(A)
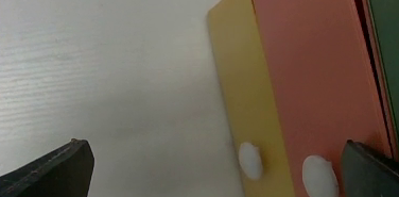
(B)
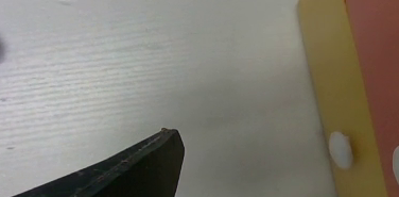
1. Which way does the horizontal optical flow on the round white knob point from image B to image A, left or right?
Left
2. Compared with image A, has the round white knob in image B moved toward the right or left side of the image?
Right
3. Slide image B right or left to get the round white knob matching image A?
Left
